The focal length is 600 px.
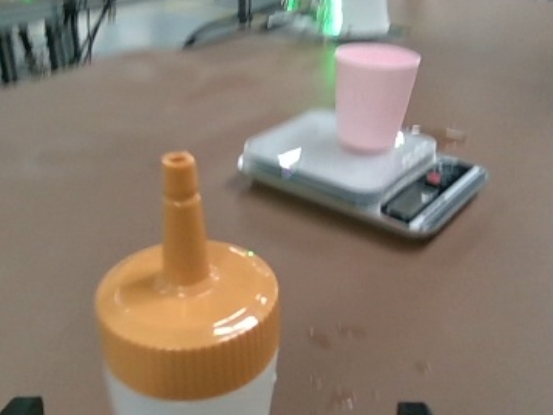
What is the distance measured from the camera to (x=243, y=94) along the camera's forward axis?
2.643 ft

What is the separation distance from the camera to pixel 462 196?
0.522m

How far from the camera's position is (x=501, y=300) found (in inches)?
16.95

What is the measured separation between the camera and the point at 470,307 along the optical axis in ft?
1.387

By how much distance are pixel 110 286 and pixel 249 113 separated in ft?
1.931

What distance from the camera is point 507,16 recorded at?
4.252ft

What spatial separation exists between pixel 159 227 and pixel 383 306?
0.201m

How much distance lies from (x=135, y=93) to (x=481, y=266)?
0.525 metres

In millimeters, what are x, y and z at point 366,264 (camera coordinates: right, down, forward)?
(70, 44, 465)

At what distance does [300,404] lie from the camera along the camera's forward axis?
343mm

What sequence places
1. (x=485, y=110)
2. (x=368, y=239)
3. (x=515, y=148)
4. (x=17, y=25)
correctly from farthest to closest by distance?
(x=17, y=25) > (x=485, y=110) > (x=515, y=148) > (x=368, y=239)

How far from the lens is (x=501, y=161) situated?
63.7 centimetres

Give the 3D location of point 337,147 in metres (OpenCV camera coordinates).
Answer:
(0.057, -0.057, 0.563)

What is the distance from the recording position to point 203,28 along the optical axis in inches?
44.10

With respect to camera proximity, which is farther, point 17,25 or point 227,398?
point 17,25

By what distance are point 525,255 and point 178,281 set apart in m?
0.388

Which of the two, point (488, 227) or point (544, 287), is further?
point (488, 227)

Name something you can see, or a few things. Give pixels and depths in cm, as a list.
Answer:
- sauce bottle [187,334]: 15.4 cm
- pink cup [377,96]: 52.0 cm
